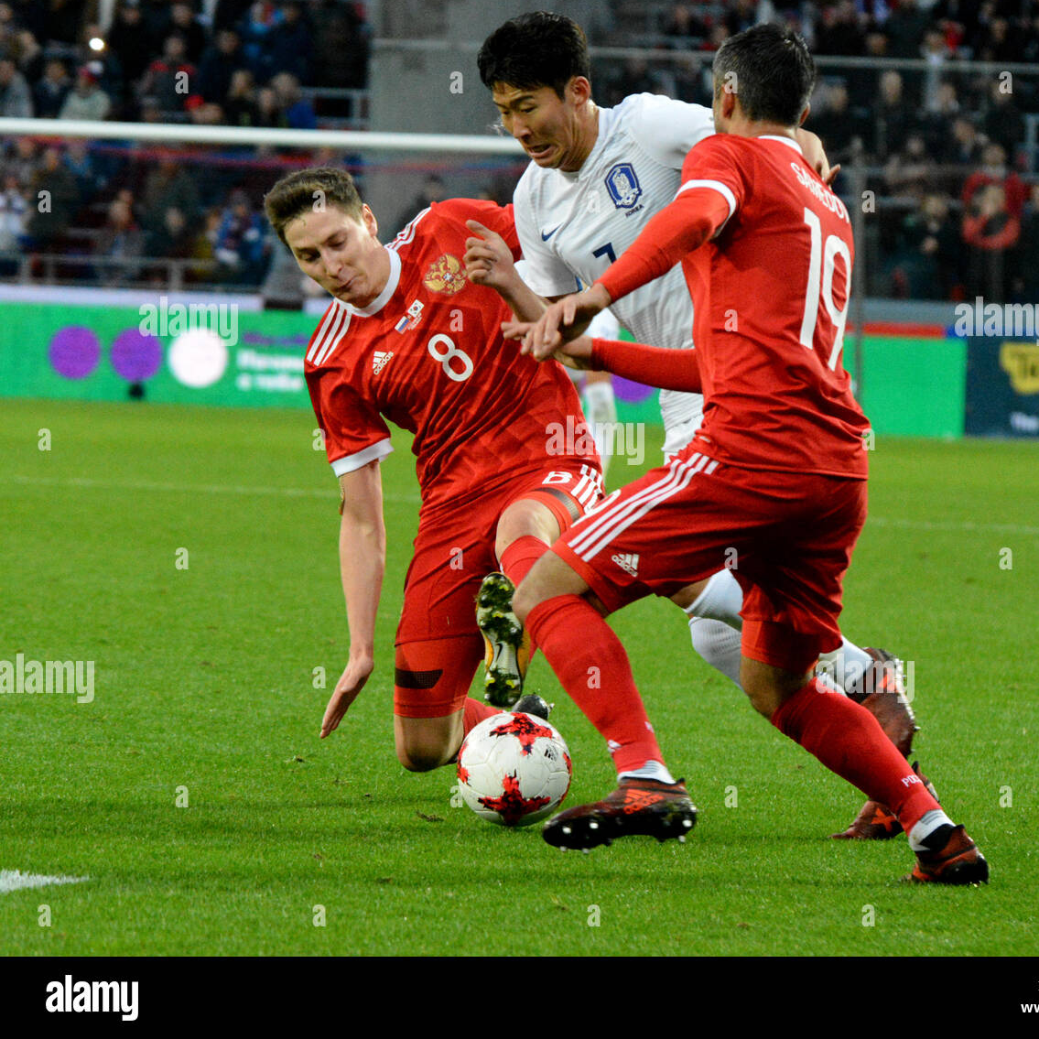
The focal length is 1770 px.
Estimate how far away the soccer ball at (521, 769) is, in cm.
455.9
